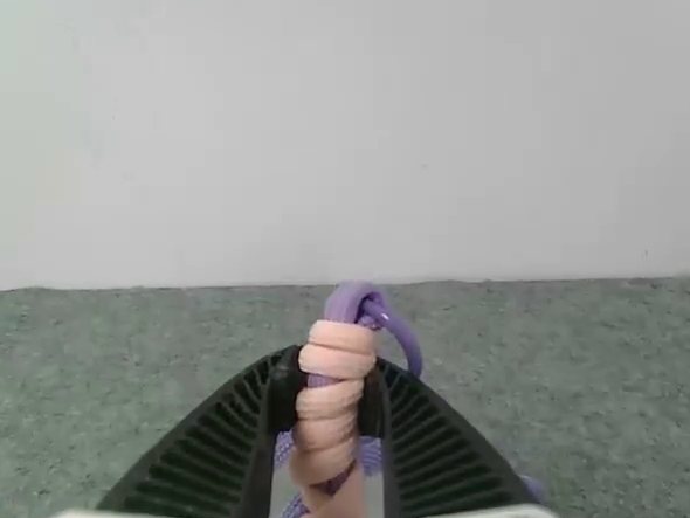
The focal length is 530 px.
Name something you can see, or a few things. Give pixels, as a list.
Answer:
- pale pink knotted cord (336, 372)

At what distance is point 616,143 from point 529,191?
0.080 meters

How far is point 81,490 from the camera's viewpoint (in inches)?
14.12

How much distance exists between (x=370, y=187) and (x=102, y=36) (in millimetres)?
240

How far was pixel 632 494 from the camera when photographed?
1.115ft

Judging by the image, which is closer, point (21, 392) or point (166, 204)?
point (21, 392)

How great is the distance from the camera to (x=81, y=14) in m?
0.399

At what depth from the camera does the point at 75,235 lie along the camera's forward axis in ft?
1.686

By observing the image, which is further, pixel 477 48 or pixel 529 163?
pixel 529 163

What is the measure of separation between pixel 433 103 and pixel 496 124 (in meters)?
0.057

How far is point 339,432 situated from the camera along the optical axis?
0.116 m

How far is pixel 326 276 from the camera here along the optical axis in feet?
1.752

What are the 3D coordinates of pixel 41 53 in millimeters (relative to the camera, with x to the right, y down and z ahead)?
(-232, -158, 415)

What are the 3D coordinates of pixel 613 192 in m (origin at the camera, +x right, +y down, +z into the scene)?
(0.243, -0.060, 0.470)

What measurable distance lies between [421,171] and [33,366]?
366 mm

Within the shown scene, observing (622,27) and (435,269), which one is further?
(435,269)

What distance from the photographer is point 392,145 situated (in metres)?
0.451

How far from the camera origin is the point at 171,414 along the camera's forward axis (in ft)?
1.326
